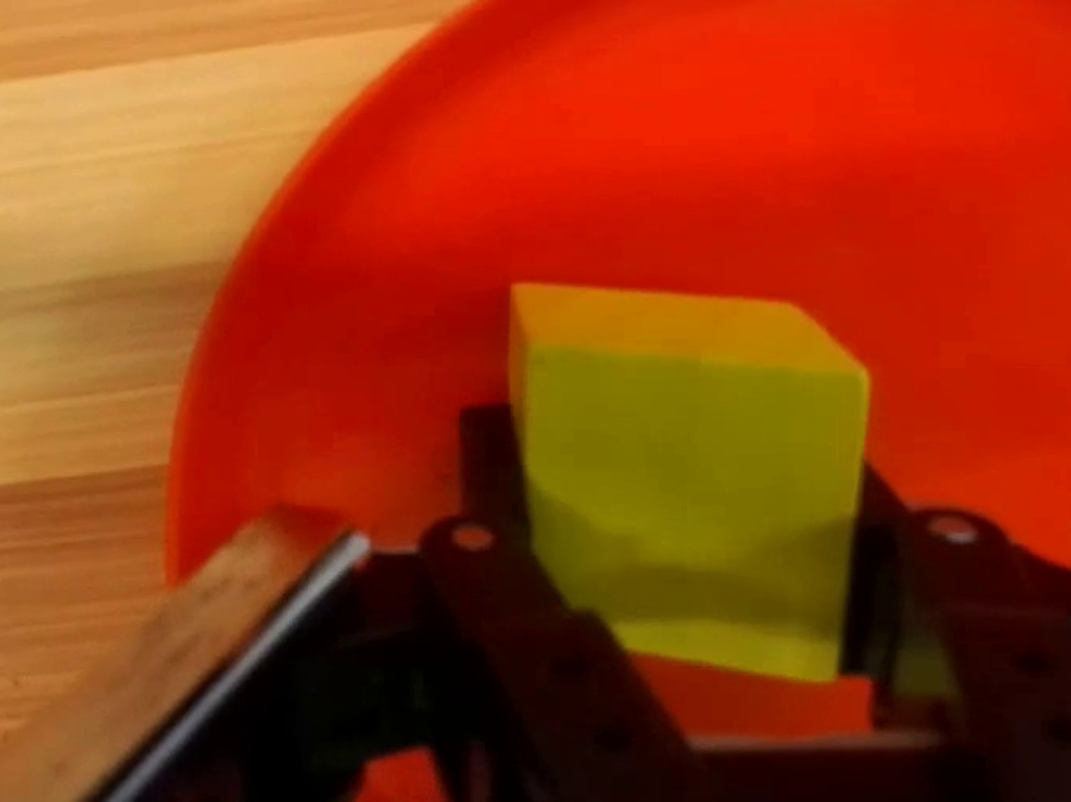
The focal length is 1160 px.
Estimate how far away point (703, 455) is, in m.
0.140
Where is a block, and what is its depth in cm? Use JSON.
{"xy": [694, 502], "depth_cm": 14.1}
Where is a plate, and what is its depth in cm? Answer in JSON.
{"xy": [965, 133], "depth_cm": 17.8}
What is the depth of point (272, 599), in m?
0.112
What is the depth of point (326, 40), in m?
0.178
